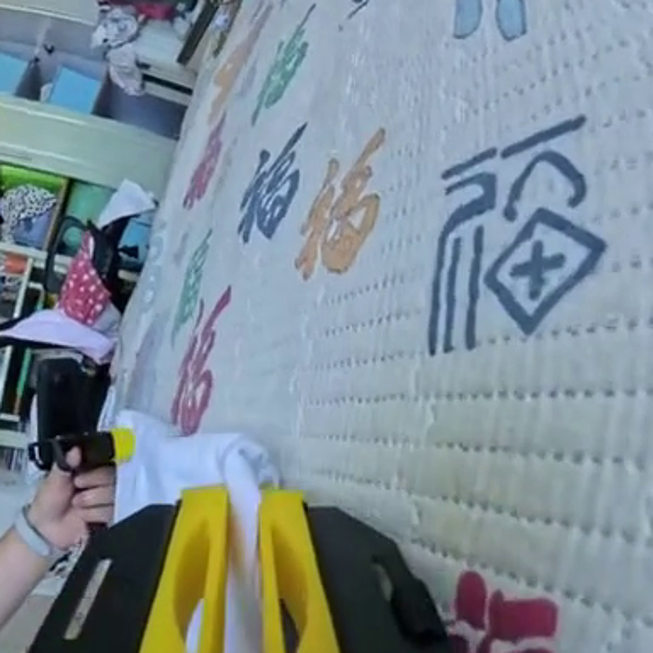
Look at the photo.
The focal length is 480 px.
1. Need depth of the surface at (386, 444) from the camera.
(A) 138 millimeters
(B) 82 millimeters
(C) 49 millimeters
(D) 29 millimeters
A
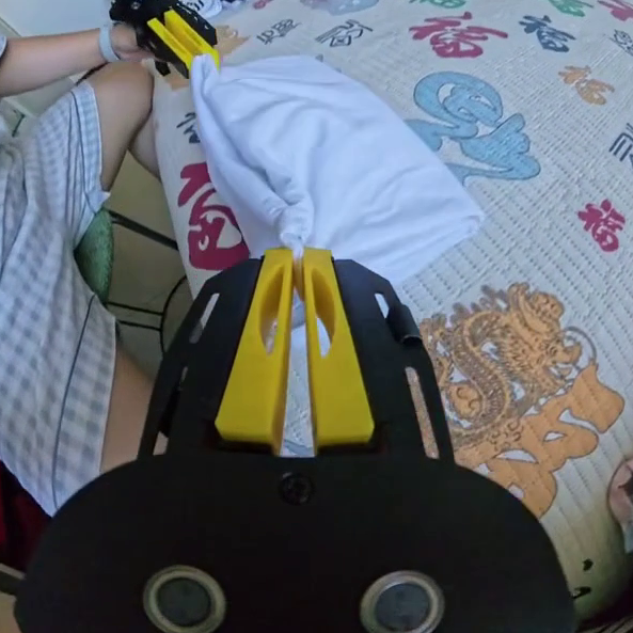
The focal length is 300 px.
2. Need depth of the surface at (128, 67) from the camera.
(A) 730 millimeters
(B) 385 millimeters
B
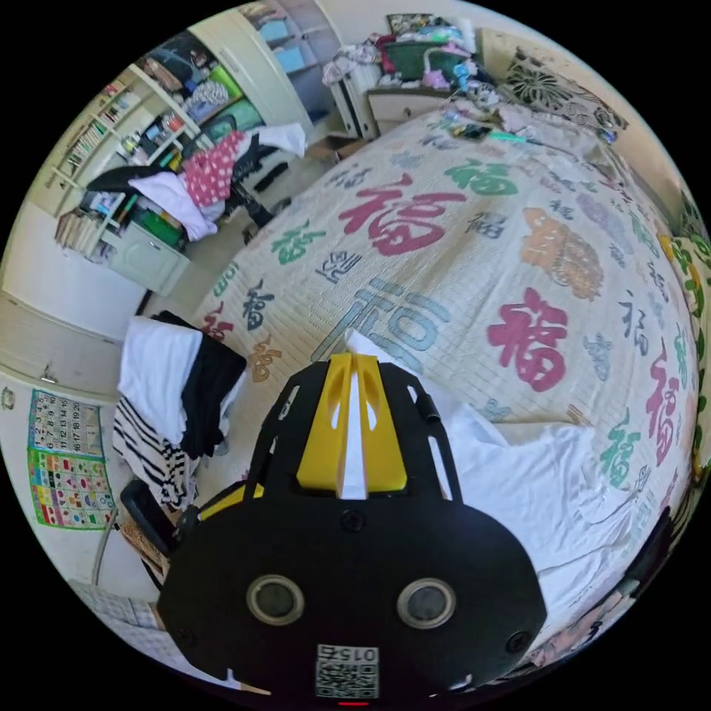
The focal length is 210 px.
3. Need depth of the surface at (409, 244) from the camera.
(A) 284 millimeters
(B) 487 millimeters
A
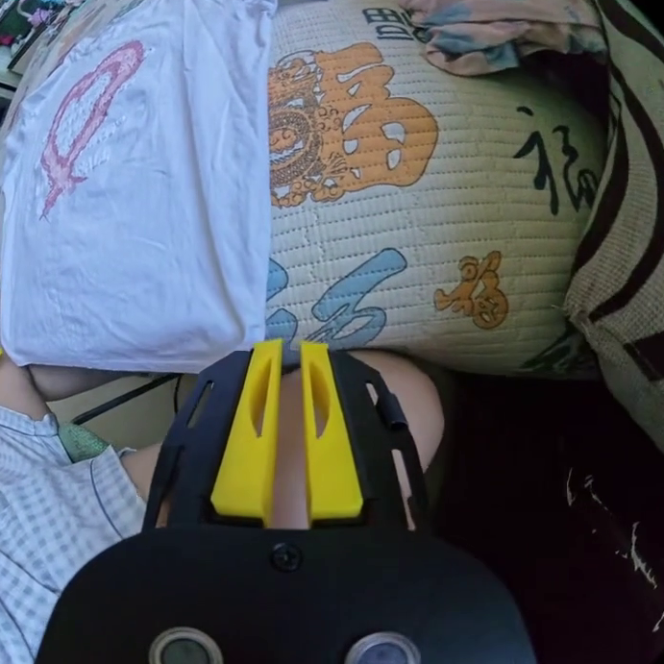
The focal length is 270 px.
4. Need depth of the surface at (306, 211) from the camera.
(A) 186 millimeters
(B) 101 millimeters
A
